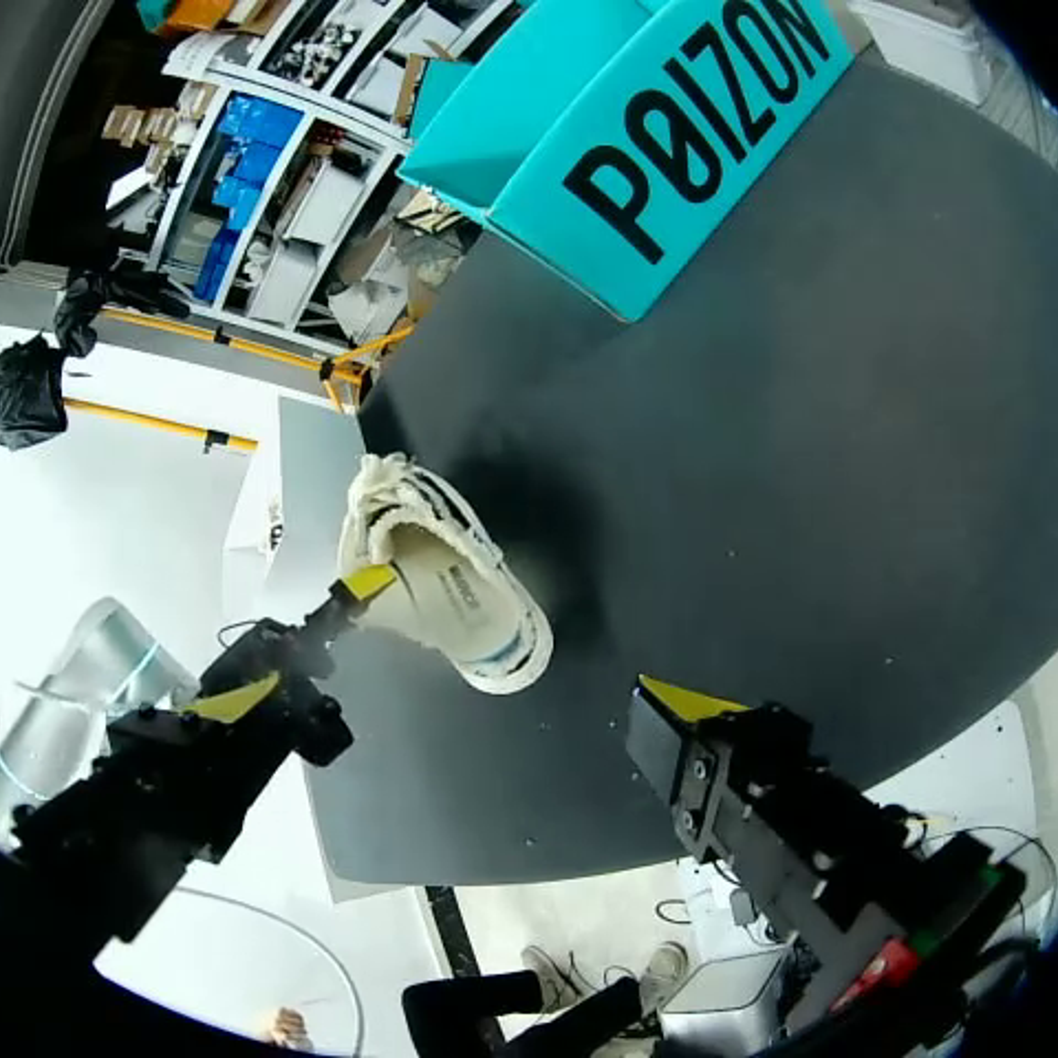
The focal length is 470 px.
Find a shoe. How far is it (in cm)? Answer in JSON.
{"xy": [461, 605], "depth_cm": 33.1}
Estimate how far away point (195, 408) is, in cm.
179.5
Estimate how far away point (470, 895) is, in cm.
131.4
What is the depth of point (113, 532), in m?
1.38
